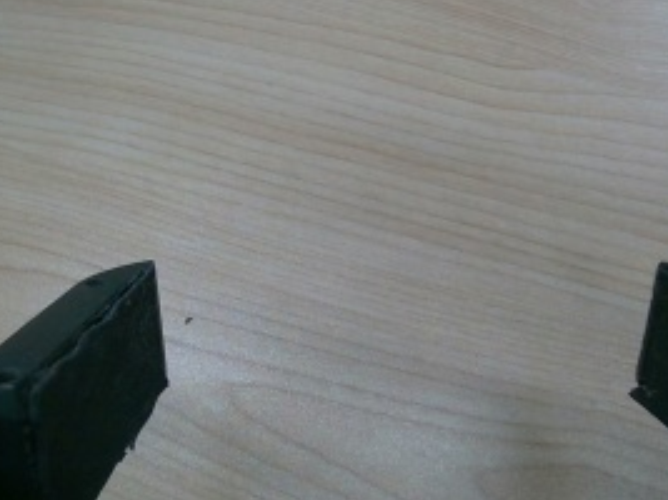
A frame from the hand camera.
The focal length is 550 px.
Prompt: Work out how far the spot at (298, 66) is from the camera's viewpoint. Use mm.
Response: Roughly 178 mm

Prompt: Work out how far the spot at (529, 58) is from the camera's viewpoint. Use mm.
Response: Roughly 178 mm

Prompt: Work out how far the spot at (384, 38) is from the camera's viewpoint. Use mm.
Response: Roughly 184 mm

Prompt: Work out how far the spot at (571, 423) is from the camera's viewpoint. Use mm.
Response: Roughly 119 mm

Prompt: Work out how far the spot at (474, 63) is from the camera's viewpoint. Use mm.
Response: Roughly 177 mm

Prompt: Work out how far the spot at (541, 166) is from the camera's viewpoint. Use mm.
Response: Roughly 155 mm

